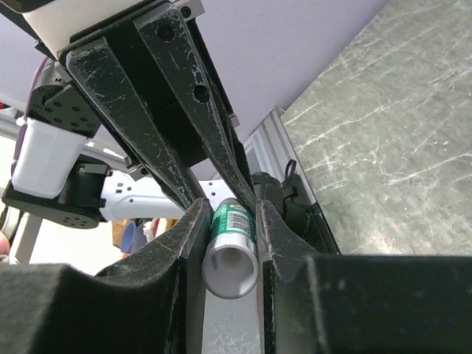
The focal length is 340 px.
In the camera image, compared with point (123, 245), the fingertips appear higher.
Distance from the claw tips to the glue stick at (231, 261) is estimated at 1.3 inches.
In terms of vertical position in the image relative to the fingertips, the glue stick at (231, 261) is further down.
